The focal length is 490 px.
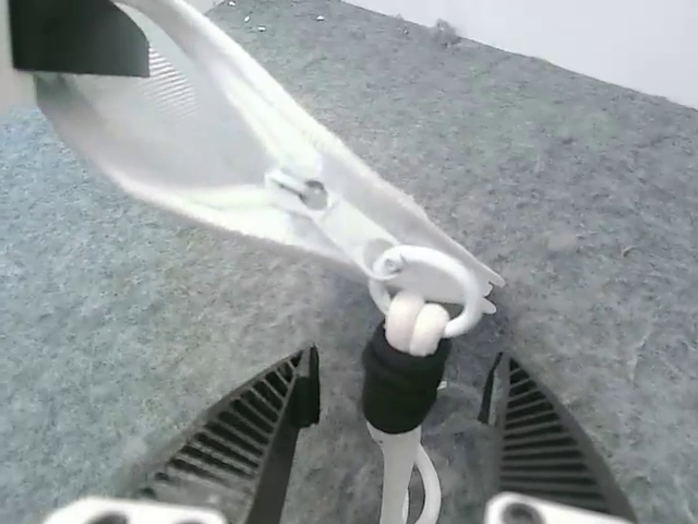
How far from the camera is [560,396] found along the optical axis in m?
0.234

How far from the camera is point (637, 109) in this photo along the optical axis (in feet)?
1.296

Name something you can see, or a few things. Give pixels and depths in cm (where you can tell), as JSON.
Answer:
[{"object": "black sleeve", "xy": [401, 382], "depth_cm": 12.4}, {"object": "zipper ring", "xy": [436, 257]}]

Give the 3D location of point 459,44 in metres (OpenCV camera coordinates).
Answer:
(0.101, -0.221, 0.500)

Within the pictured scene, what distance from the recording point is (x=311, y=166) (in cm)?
10.8

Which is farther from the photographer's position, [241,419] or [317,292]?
[317,292]

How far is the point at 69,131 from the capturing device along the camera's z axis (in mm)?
123

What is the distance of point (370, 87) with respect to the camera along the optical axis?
0.461 metres

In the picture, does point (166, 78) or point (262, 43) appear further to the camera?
point (262, 43)

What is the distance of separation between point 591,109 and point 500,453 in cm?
38.7

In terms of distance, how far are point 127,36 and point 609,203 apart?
302 millimetres

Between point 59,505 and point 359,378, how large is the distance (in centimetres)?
15.1

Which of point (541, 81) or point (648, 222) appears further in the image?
point (541, 81)

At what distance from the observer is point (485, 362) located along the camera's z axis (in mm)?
250

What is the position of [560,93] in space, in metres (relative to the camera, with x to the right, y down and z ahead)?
(0.170, -0.144, 0.421)

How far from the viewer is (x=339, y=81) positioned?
18.68 inches

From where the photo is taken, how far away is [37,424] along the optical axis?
25.8 centimetres

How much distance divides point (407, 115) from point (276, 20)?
0.884 ft
